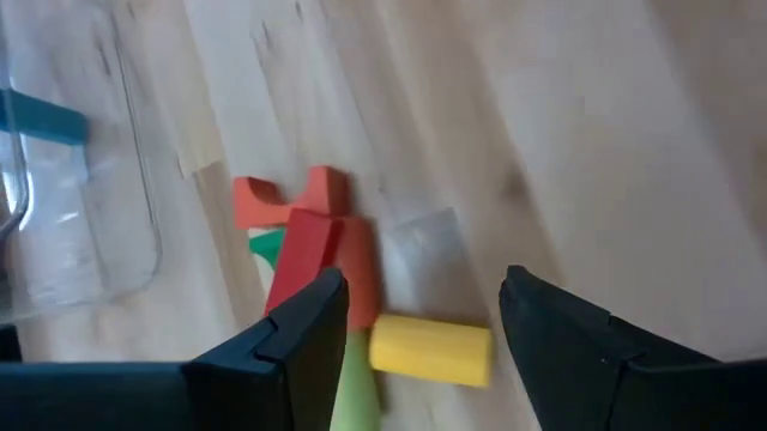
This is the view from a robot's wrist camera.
Q: If this photo were rotated 180 degrees, which side of the red block at (x=309, y=243) would the yellow block at (x=433, y=351) be on: left or right?
A: Left
Q: If the robot exchanged the positions of the yellow block at (x=433, y=351) and the red block at (x=309, y=243), would the yellow block at (x=433, y=351) appear on the right or left of the red block at (x=309, y=243)?
A: Left
Q: Picture a shutter sliding up over the image from the bottom. Which gets covered first: the red block at (x=309, y=243) or the yellow block at (x=433, y=351)?
A: The yellow block
Q: If the image were displayed upside down on a monitor, which of the yellow block at (x=433, y=351) or the red block at (x=309, y=243) would a viewer see further down the screen?
A: The red block
